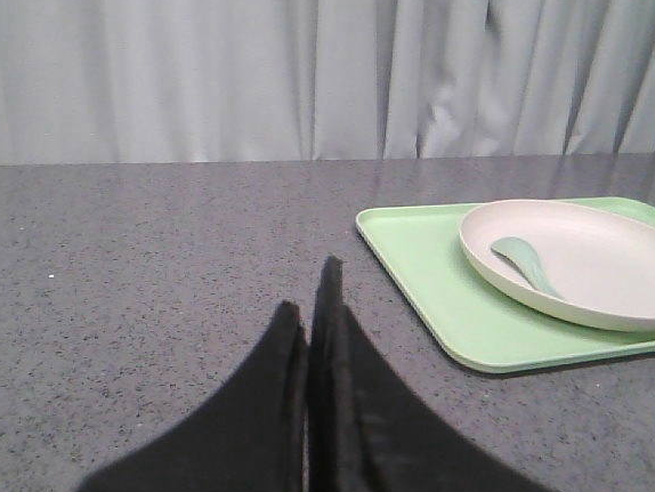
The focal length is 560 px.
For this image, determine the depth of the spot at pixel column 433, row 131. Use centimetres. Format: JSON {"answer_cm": 83.5}
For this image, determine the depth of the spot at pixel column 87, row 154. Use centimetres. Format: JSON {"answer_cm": 71.4}
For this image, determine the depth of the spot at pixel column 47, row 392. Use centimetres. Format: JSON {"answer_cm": 36.0}
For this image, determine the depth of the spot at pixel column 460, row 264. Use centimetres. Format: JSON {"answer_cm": 54.3}
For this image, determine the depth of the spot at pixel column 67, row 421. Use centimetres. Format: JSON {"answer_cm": 34.0}
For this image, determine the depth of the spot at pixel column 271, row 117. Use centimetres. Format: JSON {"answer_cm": 75.3}
